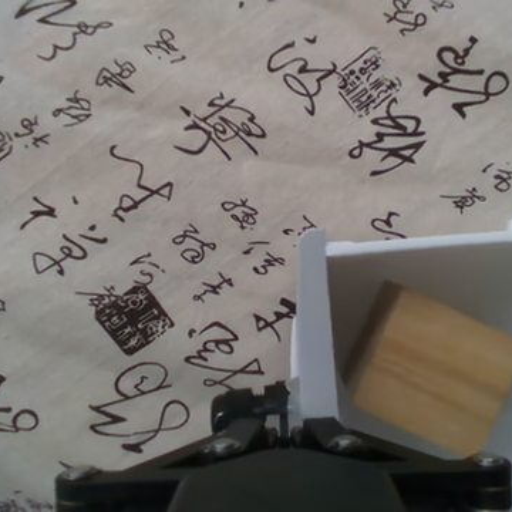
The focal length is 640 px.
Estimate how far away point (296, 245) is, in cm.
34.5
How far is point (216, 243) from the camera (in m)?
0.34
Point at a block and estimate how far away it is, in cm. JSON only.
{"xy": [431, 369], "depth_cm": 28.6}
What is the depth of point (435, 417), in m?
0.29
